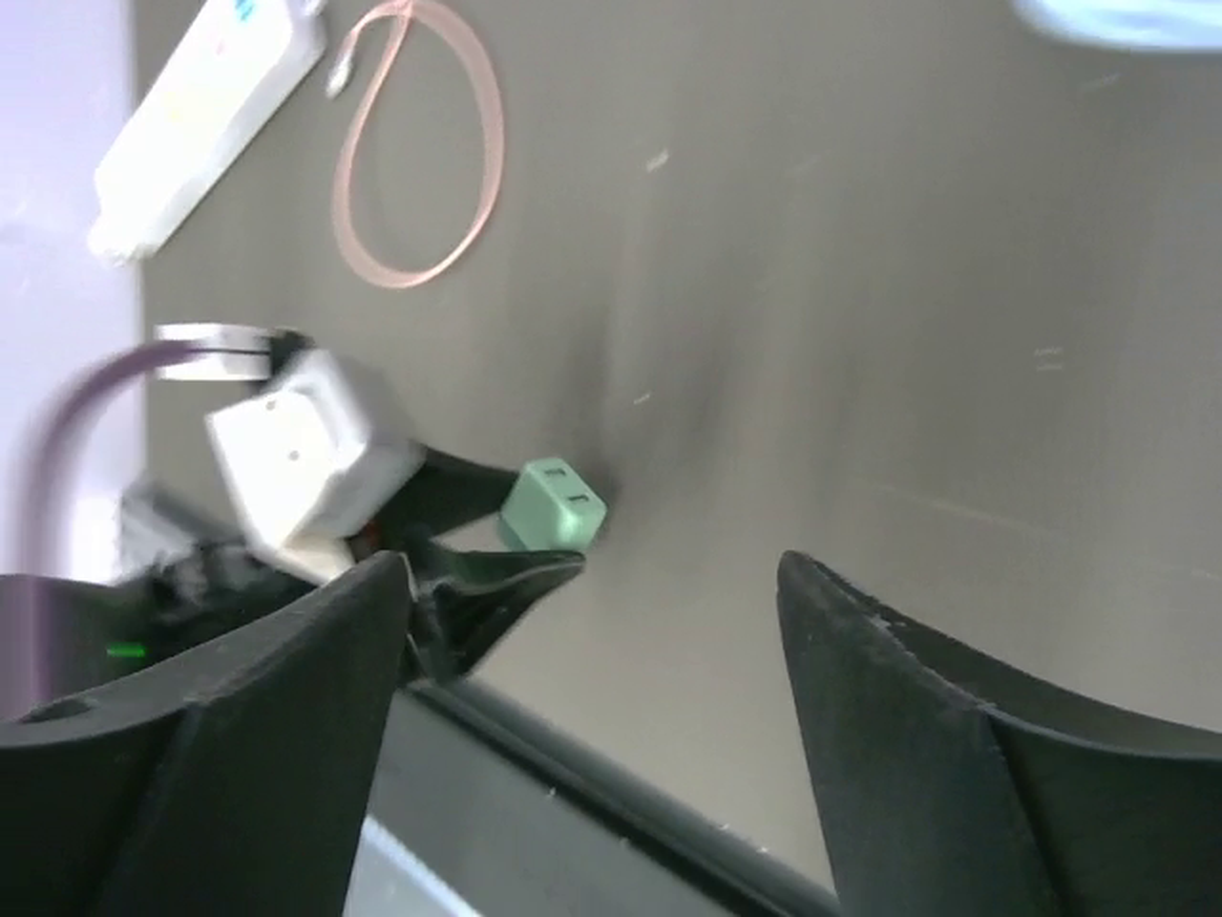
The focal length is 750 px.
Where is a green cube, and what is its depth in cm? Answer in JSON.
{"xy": [554, 511], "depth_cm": 34.2}
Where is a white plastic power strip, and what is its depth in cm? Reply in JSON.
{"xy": [243, 56], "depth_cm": 48.7}
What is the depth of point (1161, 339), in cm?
23.1
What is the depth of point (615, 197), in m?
0.352
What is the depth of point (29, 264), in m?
0.688
